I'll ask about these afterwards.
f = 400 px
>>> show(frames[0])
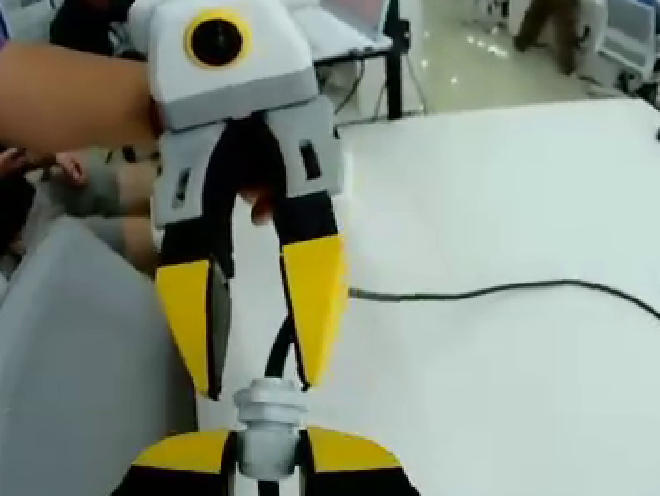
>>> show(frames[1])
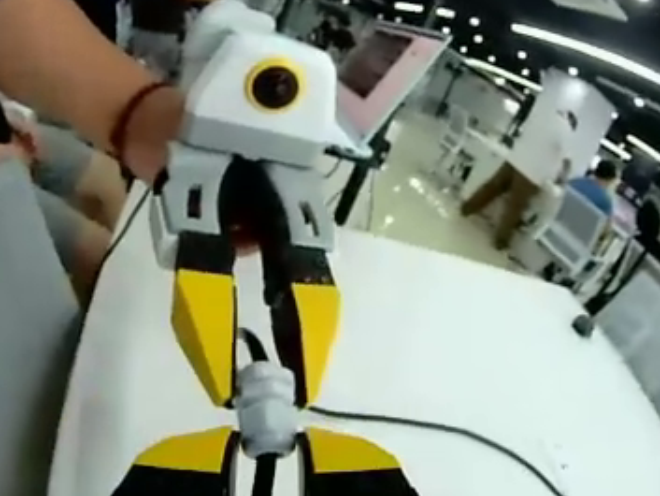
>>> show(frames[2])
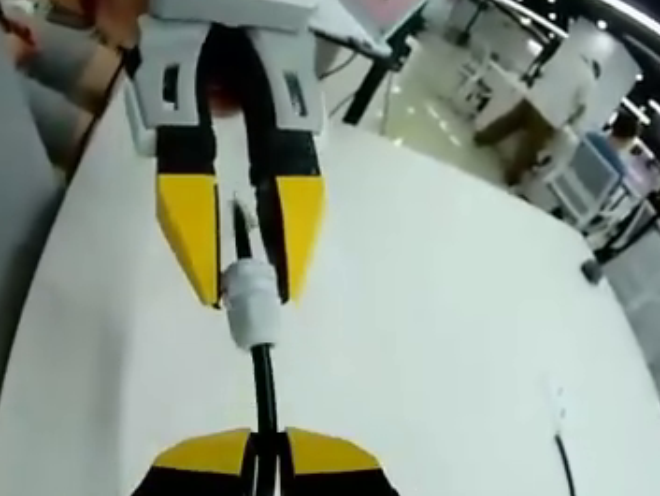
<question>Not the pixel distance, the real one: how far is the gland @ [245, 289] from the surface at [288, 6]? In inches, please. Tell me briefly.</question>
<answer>Around 5.1 inches, point to point.</answer>
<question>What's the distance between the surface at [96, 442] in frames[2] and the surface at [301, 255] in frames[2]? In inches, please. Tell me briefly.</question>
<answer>6.9 inches</answer>
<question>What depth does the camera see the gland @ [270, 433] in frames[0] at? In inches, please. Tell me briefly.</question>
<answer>4.2 inches.</answer>
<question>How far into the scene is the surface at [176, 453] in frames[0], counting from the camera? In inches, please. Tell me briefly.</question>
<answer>3.3 inches or so.</answer>
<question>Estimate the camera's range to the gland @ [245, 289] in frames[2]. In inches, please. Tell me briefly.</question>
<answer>Maybe 5.2 inches.</answer>
